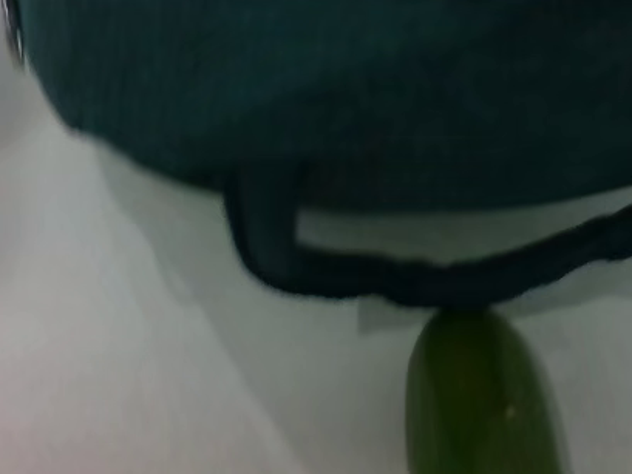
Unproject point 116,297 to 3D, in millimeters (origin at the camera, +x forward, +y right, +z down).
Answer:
(321, -66, 20)

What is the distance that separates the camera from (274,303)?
0.32 m

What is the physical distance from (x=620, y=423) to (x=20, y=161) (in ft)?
0.74

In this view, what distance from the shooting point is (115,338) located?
1.031ft

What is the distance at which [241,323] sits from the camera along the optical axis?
1.027 feet

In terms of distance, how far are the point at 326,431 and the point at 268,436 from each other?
1.8cm

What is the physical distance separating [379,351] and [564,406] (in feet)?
0.20

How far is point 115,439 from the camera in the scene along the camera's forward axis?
0.30 m

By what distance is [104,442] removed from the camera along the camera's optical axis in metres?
0.30

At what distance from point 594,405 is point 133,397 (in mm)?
145

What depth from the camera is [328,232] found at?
0.32 m

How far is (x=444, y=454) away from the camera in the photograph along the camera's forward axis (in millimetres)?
251

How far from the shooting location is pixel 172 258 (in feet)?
1.07

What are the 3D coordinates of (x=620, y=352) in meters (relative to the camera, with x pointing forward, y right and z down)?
(0.295, 0.097, 0.037)

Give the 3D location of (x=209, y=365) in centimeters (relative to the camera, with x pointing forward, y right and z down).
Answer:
(30.8, -3.4, 4.1)

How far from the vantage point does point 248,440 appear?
296 mm

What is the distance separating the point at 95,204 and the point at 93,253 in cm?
1.9

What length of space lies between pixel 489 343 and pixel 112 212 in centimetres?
14.5
